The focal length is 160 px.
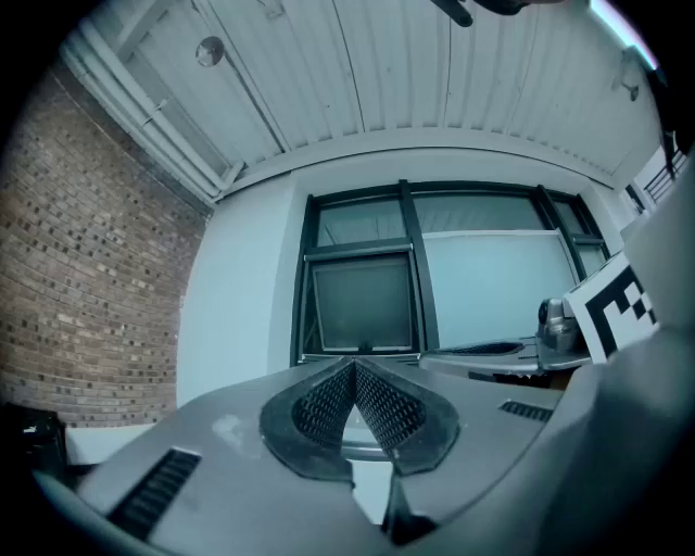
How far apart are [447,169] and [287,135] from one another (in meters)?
1.291

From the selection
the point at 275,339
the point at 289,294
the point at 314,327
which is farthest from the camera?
the point at 314,327

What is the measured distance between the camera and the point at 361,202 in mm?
1304

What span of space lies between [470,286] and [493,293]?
0.195 m

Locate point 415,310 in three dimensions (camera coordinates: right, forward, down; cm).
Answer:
(39.4, 96.2, 19.6)

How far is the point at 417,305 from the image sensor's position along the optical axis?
0.946 m

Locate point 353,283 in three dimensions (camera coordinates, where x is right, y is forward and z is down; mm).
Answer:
(18, 1161, 42)

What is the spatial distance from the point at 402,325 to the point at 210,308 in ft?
4.169

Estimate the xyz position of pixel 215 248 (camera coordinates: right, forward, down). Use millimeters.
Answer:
(-1035, 1047, -230)

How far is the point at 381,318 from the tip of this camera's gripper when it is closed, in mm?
1016

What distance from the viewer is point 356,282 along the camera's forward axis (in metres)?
1.158

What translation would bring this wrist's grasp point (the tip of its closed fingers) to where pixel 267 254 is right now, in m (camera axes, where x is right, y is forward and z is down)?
(-0.506, 0.812, -0.194)

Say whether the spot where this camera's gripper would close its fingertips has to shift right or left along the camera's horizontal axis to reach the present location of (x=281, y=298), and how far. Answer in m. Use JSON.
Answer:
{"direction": "left", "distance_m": 0.404}

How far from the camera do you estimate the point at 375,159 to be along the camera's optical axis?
101.8cm

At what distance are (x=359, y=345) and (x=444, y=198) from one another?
54.12 inches

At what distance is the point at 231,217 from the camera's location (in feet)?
3.692

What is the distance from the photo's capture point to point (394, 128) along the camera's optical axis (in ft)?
3.300

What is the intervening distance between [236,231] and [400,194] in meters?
1.310

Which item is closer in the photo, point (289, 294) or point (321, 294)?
point (289, 294)

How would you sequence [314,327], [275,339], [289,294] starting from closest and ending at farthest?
[275,339]
[289,294]
[314,327]

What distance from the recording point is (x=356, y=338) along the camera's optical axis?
1095mm

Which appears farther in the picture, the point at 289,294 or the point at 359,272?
the point at 359,272

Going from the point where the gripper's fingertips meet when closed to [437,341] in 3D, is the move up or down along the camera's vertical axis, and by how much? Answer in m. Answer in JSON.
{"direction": "down", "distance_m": 0.308}

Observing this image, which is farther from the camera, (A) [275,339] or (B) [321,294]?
(B) [321,294]

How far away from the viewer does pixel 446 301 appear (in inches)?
38.64

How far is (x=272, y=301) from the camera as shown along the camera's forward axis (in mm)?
818

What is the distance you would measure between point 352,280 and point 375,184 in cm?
80.2
